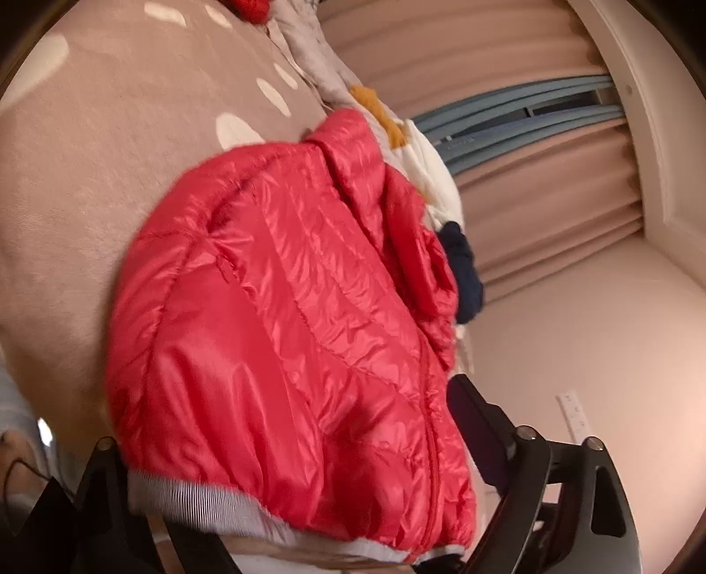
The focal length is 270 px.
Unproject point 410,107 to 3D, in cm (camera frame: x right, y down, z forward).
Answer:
(29.8, -101.2, 111.5)

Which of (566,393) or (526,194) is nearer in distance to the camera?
(566,393)

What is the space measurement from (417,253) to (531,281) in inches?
64.99

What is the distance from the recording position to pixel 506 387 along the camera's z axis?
3.577 ft

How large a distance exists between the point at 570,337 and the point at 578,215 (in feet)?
2.626

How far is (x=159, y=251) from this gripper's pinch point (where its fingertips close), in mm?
100

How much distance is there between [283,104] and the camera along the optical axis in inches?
10.37

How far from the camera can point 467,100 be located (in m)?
1.021

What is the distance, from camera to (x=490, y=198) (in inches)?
50.45

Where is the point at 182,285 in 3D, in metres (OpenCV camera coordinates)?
(-0.045, -0.005, 0.062)

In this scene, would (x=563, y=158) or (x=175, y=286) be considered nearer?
(x=175, y=286)

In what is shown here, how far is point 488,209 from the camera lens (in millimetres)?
1318

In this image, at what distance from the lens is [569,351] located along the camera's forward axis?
99.7 cm

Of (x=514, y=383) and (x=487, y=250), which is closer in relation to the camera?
(x=514, y=383)

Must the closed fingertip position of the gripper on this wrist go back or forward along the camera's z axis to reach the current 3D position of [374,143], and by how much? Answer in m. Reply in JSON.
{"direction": "forward", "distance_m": 0.161}

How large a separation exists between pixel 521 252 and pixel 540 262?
0.165m

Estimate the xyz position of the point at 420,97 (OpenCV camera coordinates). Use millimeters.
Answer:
(350, -1059, 1077)

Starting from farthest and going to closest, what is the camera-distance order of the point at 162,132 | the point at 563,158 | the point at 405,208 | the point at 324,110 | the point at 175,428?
the point at 563,158 > the point at 324,110 > the point at 405,208 > the point at 162,132 > the point at 175,428

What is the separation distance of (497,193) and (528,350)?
0.856m

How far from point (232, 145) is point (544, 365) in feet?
4.598

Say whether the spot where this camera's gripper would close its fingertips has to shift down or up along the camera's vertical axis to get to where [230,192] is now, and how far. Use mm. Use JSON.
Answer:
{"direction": "up", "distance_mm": 78}

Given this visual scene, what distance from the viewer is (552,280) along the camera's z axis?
1.417m

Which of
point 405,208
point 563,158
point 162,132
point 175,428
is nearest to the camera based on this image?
point 175,428

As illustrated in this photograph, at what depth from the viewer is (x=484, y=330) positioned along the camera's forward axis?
1478 millimetres

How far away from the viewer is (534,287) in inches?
58.18

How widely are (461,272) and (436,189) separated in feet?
0.904

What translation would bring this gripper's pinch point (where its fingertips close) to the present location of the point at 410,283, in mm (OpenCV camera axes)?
(58, -54, 136)
